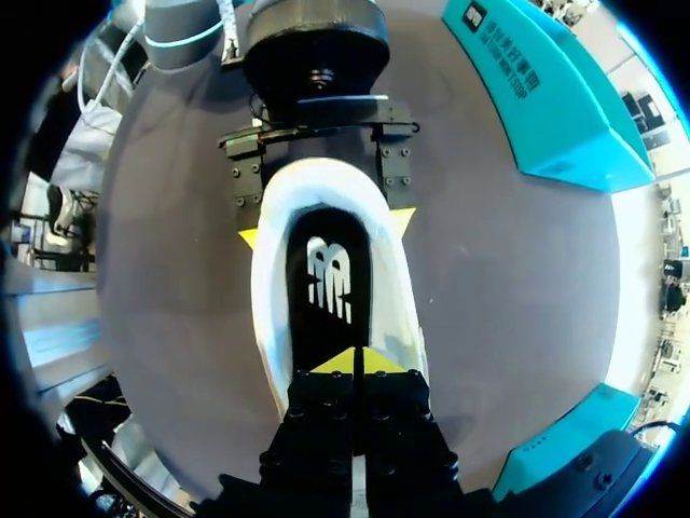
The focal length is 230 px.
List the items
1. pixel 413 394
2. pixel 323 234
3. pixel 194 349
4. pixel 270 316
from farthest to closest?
pixel 194 349, pixel 323 234, pixel 270 316, pixel 413 394

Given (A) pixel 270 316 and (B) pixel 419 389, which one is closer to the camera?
(B) pixel 419 389

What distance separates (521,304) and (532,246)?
2.69 inches

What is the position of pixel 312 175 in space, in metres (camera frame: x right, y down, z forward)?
(-0.018, -0.033, 0.077)

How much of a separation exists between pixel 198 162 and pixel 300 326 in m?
0.21

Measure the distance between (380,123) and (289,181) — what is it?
0.08m

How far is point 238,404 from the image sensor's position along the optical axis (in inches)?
7.38

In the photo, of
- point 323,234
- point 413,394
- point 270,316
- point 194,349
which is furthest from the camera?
point 194,349

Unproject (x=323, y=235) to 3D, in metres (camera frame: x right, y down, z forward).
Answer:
(-0.024, -0.020, 0.151)

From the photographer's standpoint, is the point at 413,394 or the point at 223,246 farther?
the point at 223,246

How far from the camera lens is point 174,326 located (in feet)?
0.60

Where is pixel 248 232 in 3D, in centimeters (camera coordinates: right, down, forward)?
(-7.3, -2.1, 13.4)

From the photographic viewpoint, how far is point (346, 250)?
152 millimetres

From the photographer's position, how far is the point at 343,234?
151 millimetres

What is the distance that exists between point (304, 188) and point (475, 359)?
0.744ft

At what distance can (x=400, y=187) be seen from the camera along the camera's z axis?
0.475ft

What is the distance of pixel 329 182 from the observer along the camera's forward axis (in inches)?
3.17

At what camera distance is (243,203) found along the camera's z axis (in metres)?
0.13

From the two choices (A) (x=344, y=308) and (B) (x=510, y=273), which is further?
(B) (x=510, y=273)

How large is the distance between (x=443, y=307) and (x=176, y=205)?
30.2cm

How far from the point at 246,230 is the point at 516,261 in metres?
0.26

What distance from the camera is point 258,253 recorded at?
10.5 cm

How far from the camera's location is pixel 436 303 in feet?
0.65
